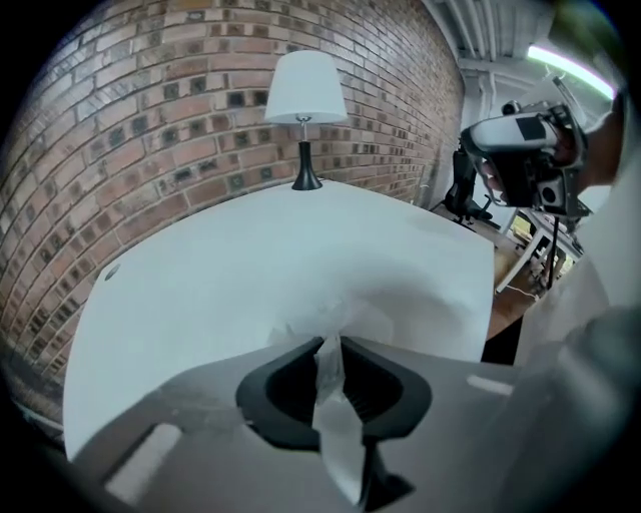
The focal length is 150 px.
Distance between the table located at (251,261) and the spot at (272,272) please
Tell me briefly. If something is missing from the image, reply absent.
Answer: That's roughly 41 mm.
